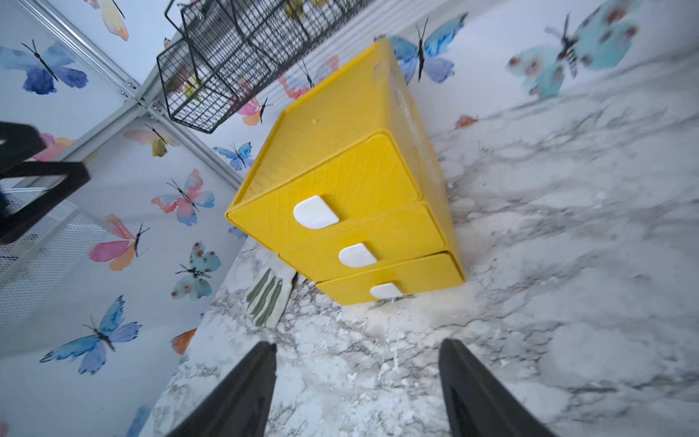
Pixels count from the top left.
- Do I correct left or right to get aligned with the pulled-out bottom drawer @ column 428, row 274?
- Right.
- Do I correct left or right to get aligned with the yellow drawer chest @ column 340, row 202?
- Left.
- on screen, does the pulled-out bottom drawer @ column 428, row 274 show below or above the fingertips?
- Above.
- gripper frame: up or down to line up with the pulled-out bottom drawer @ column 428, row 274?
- Down.
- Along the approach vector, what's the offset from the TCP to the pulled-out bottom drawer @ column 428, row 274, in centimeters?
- 16.9 centimeters.
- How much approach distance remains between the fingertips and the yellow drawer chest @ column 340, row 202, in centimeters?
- 13.7 centimeters.
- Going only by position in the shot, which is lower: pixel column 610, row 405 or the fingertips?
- Pixel column 610, row 405.
